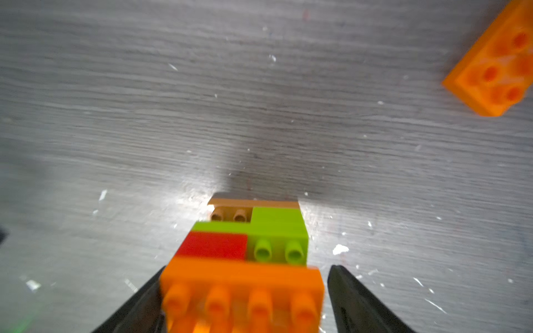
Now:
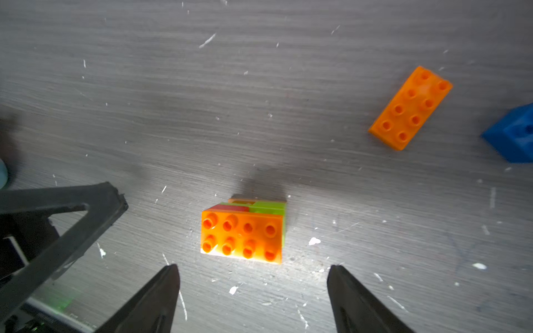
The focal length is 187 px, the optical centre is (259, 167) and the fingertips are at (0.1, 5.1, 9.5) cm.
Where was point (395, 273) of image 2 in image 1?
[439, 276]
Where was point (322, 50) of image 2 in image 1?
out of view
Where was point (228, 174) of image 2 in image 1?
[207, 166]
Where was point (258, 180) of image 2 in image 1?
[257, 173]
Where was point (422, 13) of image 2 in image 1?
out of view
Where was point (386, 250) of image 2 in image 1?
[433, 252]
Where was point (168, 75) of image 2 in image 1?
out of view
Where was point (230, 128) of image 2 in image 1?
[200, 86]
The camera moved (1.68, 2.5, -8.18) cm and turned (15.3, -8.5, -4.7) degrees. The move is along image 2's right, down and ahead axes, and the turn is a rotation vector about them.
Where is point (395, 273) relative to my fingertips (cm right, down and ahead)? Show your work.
Match in image 1: (439, 276)
Lens distortion: small
Corrected for the turn = (439, 276) rotated by (-15.3, 8.5, 4.7) degrees = (553, 421)
Disparity in x = 553 − 395 = 158 px
Pixels from centre = 553 − 259 = 294 px
Depth = (focal length × move right − pixels from centre × move ahead) ÷ disparity = (187 × 1.68 − 294 × (-8.18)) ÷ 158 = (314.16 − (-2404.92)) ÷ 158 = 2719.08 ÷ 158 = 17.2 cm
Right of the camera ≈ 12.6 cm
Down from the camera ≈ 9.1 cm
Offset = (right, down, depth) − fingertips = (12.6, 9.1, 17.2) − (0.1, 5.1, 9.5) = (12.5, 4.0, 7.7) cm
Between the fingers? no
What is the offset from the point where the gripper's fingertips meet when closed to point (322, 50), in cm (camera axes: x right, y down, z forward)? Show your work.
Match in image 1: out of view, so can't triangulate
Estimated depth ≈ 18.8 cm
Right of the camera ≈ 6.4 cm
Down from the camera ≈ -11.0 cm
Offset = (right, down, depth) − fingertips = (6.4, -11.0, 18.8) − (0.1, 5.1, 9.5) = (6.3, -16.1, 9.3) cm
Between the fingers? no
